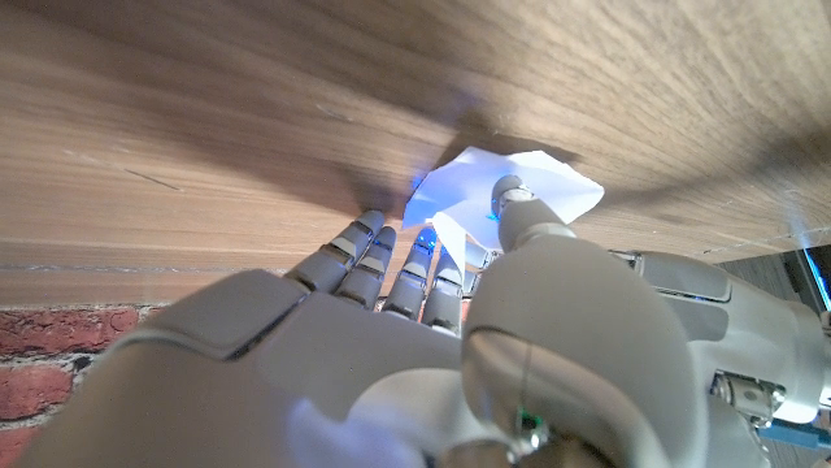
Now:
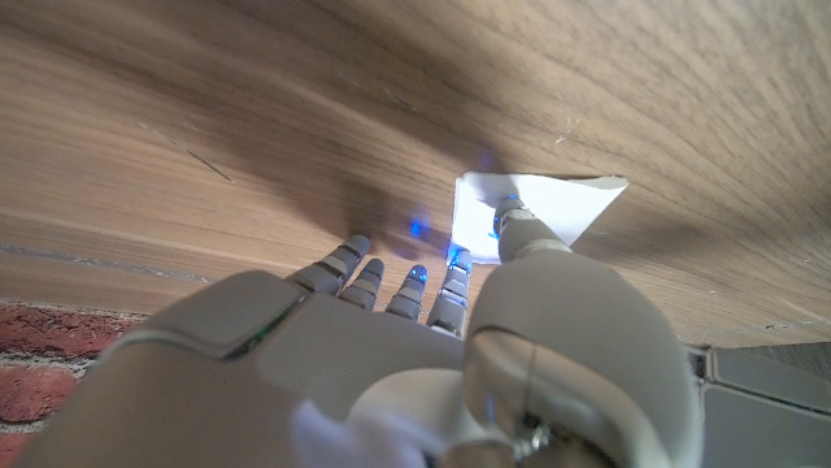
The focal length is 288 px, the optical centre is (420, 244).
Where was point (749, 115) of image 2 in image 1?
[662, 102]
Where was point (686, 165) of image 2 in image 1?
[613, 143]
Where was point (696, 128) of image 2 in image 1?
[617, 114]
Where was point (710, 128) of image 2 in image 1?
[630, 114]
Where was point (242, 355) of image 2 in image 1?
on the gripper
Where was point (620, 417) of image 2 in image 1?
on the gripper
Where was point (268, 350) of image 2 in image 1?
on the gripper
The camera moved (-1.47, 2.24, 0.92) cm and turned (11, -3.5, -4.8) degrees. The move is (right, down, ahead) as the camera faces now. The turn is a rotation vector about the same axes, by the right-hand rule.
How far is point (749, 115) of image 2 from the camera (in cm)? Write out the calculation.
Match in image 1: (662, 102)
Lens distortion: small, but non-square pixels can throw off triangulation
Depth by eye ≈ 10.7 cm
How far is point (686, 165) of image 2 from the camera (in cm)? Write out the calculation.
Match in image 1: (613, 143)
Lens distortion: small, but non-square pixels can throw off triangulation
Depth by eye ≈ 12.8 cm
